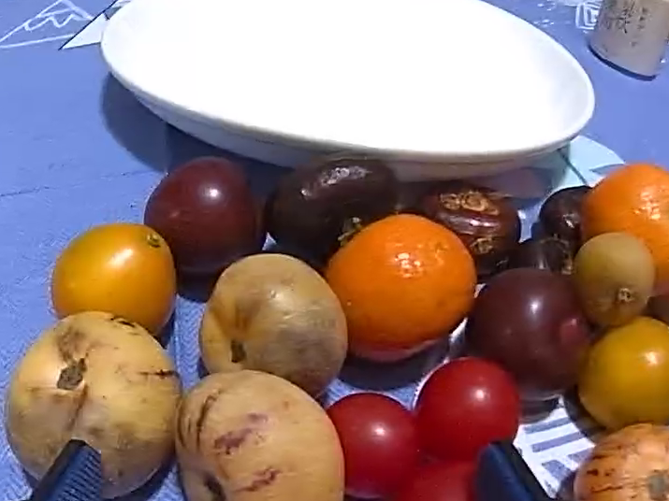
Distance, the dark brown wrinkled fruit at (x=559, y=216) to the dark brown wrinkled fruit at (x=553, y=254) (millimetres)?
~28 millimeters
